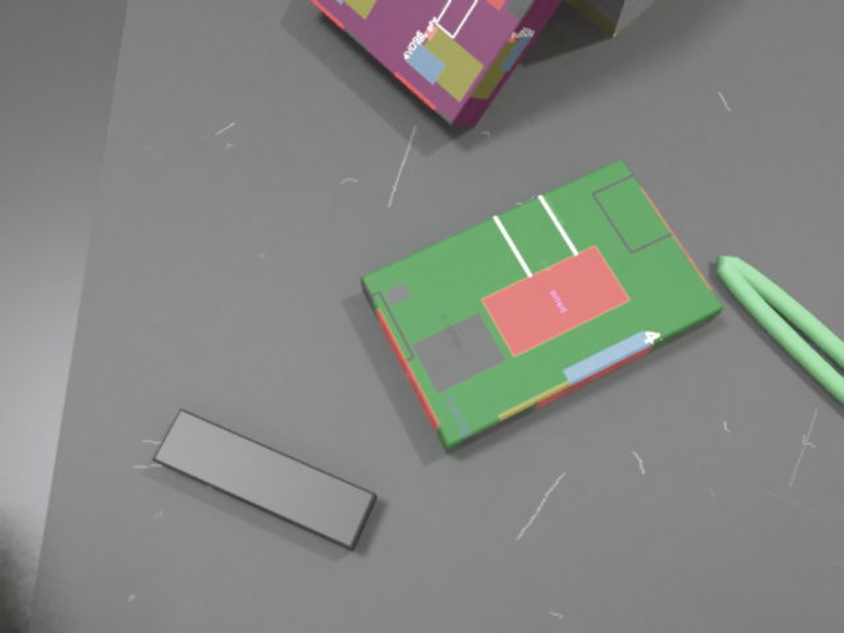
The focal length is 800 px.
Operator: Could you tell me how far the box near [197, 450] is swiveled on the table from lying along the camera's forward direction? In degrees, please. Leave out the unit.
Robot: 67
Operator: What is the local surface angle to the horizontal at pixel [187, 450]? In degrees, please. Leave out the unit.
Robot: 0
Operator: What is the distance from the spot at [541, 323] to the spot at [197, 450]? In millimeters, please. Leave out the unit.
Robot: 119
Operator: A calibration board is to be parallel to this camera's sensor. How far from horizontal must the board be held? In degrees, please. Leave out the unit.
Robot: 21
